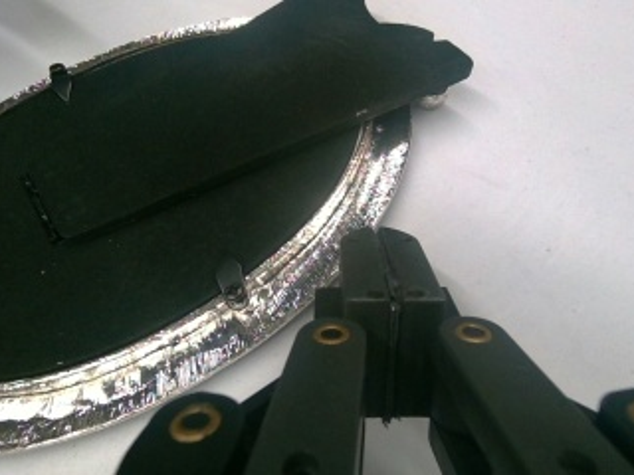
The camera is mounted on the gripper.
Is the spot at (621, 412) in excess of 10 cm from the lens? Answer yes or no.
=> no
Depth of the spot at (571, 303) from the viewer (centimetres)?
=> Close to 10.8 cm.
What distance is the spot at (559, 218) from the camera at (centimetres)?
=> Close to 12.1 cm.
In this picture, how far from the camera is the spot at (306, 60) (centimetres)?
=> That's 13.7 cm.
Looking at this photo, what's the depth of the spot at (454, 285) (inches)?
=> Roughly 4.4 in from the viewpoint.
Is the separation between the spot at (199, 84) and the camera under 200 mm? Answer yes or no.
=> yes
